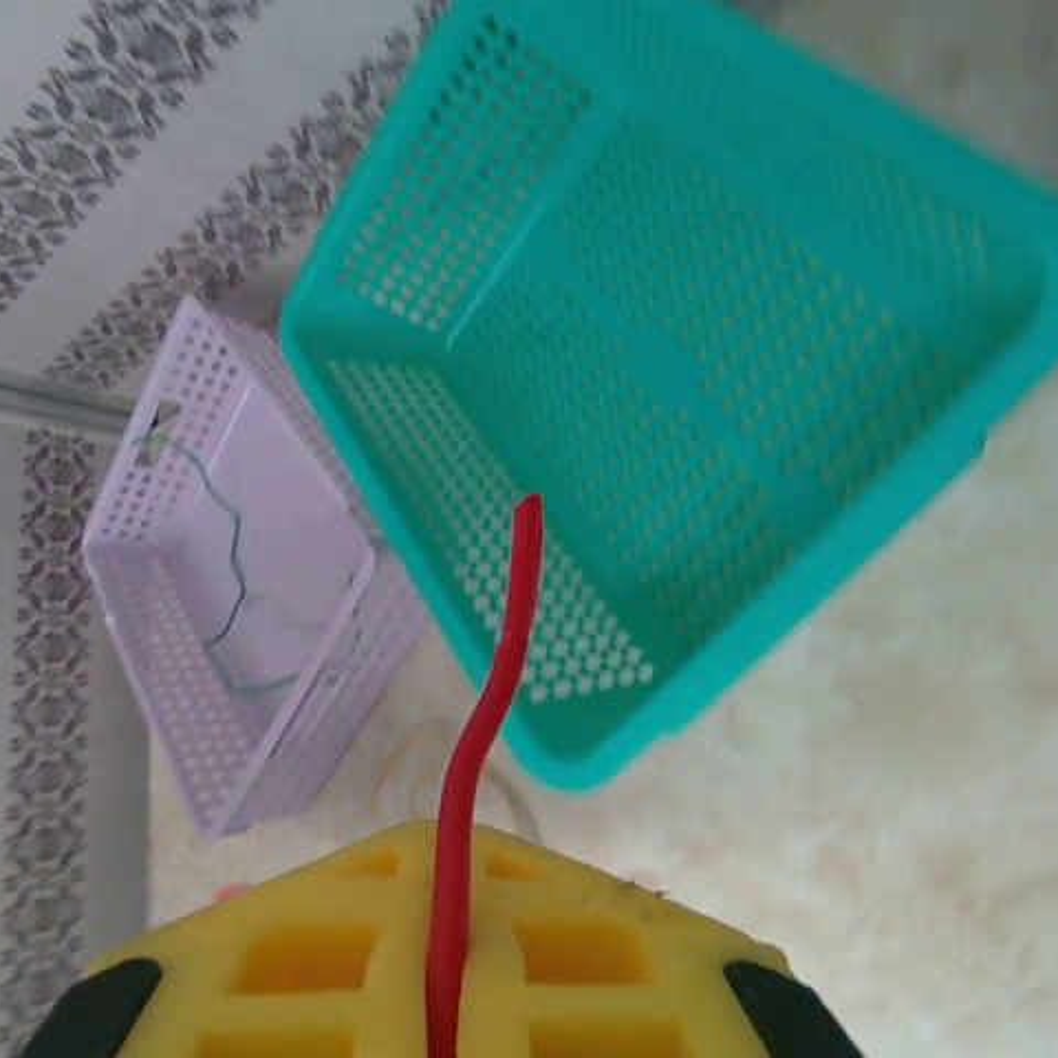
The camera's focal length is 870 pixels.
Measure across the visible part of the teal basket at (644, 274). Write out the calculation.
True size ≈ 26.2 cm
Edge pixels: (393, 539), (865, 88)
Apparent size = √((865 − 393)² + (539 − 88)²) = 653 px
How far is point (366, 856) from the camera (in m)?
0.081
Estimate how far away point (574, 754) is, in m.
0.341
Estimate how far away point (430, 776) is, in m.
0.537
